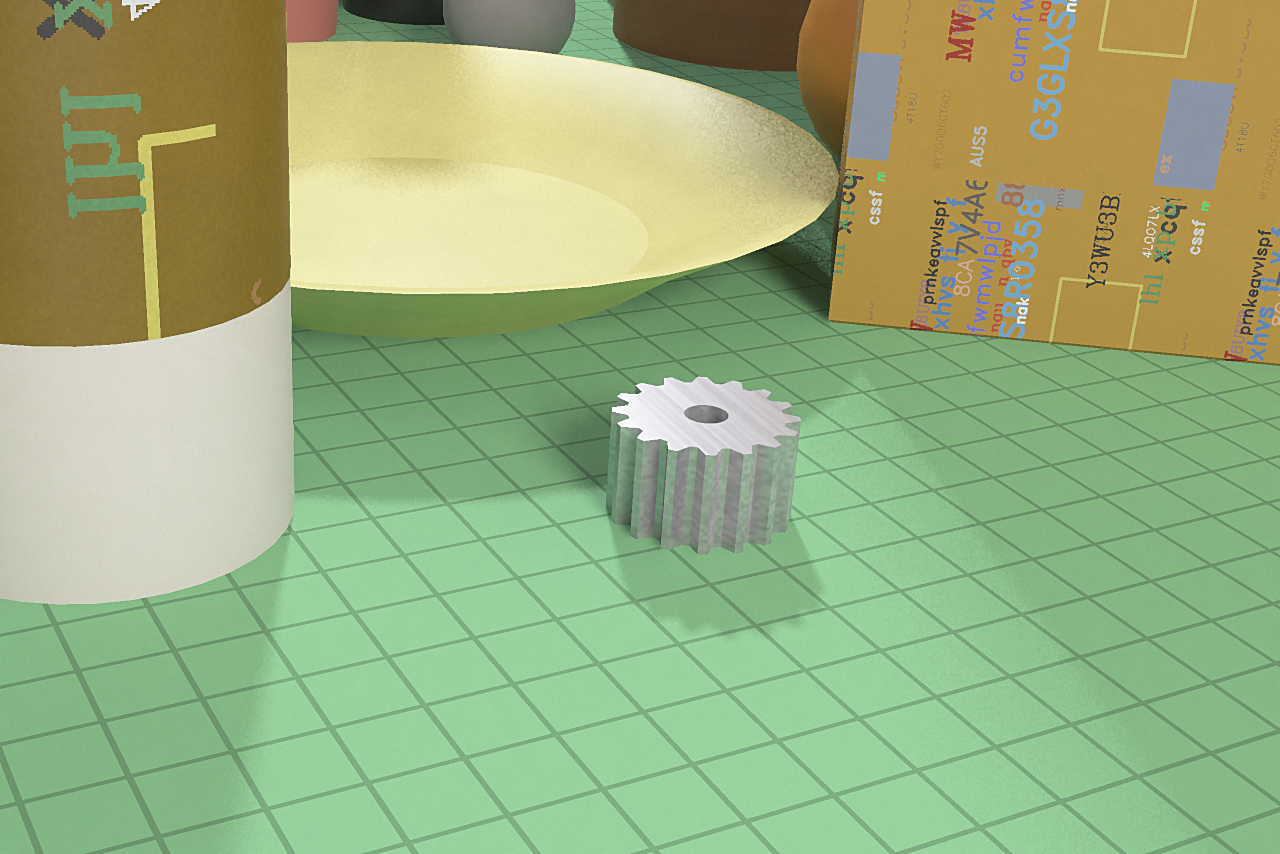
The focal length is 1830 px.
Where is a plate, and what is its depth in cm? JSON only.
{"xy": [520, 185], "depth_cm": 44.3}
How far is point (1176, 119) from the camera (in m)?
0.358
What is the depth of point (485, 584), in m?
0.275
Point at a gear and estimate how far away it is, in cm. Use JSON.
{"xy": [702, 464], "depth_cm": 28.2}
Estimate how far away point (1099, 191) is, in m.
0.365
